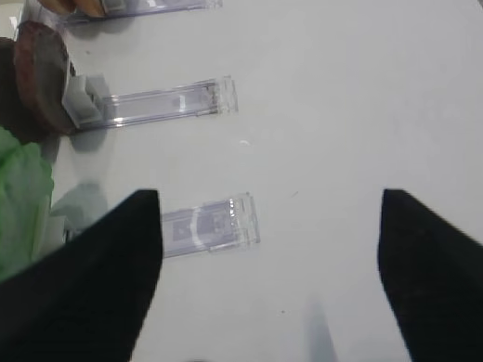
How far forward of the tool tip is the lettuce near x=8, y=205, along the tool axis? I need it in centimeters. 9.1
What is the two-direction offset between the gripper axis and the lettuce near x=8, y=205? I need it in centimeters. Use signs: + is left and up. 12.8, -5.1
